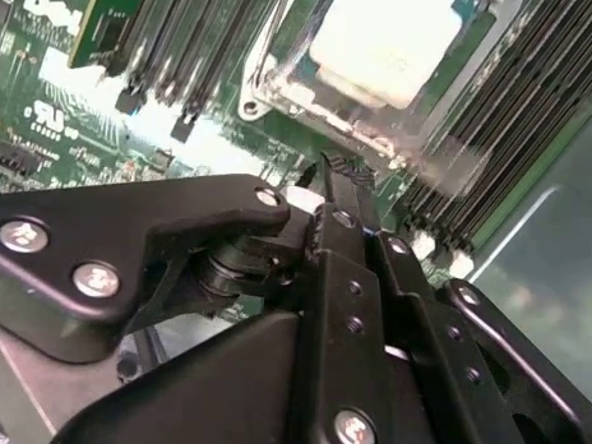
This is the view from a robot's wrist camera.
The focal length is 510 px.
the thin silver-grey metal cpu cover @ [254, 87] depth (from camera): 0.184 m
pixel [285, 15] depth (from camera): 0.174 m
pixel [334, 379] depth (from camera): 0.069 m
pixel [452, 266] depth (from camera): 0.210 m
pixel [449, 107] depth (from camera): 0.192 m
